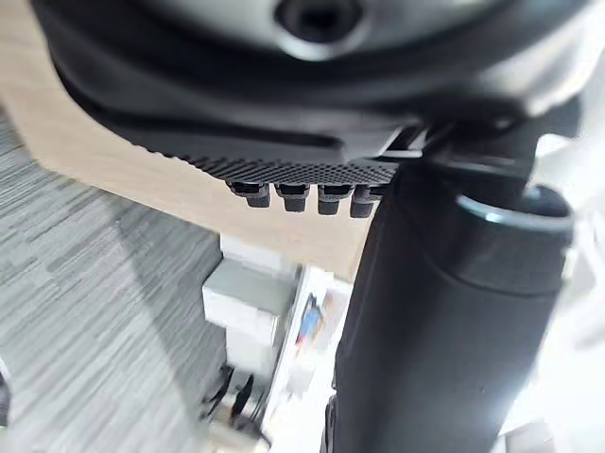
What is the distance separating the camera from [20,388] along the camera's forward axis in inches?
34.23

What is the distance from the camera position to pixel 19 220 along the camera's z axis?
71.7 cm

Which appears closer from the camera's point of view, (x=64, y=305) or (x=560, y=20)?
(x=560, y=20)

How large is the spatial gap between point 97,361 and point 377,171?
1518 millimetres

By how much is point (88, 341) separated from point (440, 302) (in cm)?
140.5

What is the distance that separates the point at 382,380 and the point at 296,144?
51 millimetres

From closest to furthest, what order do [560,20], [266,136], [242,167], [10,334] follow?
1. [560,20]
2. [266,136]
3. [242,167]
4. [10,334]

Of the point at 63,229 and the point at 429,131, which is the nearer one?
the point at 429,131

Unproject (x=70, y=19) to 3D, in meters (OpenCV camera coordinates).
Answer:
(-0.035, -0.032, 0.040)

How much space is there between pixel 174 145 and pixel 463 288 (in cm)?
6.4

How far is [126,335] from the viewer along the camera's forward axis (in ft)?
4.186

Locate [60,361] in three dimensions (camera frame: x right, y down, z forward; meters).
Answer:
(-0.899, 0.429, 0.990)

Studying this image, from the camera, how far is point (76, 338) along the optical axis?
39.91 inches

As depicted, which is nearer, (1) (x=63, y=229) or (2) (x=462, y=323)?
(2) (x=462, y=323)

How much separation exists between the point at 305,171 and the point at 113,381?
5.510ft

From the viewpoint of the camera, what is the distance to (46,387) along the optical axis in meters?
0.965

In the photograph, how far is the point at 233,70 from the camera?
4.3 centimetres

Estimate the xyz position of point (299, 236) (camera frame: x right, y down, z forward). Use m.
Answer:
(-0.032, -0.011, 0.592)

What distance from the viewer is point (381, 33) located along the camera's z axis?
3.8cm

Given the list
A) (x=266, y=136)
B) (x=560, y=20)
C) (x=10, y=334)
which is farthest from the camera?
(x=10, y=334)

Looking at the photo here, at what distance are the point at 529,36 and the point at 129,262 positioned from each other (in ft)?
4.419

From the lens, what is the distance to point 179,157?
0.067m

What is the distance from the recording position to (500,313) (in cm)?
4.7
